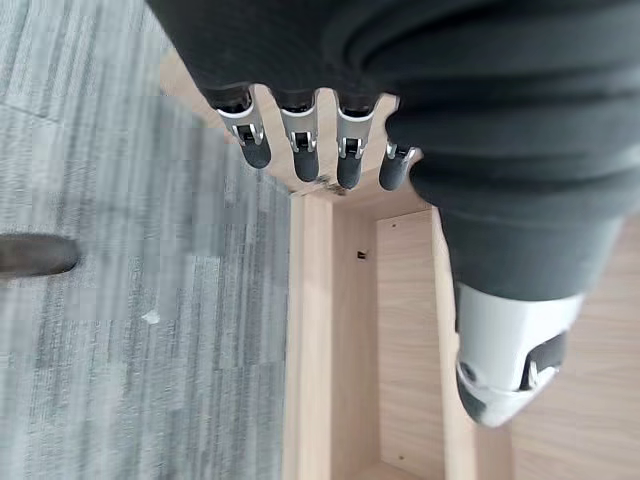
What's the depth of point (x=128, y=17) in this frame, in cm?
~63 centimetres.
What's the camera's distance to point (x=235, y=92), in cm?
~10 centimetres.
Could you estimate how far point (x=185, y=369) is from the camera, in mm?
~641 millimetres.
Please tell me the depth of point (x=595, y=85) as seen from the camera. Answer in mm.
~44 millimetres.
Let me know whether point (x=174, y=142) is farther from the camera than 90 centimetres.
No.
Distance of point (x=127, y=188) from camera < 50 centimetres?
No.
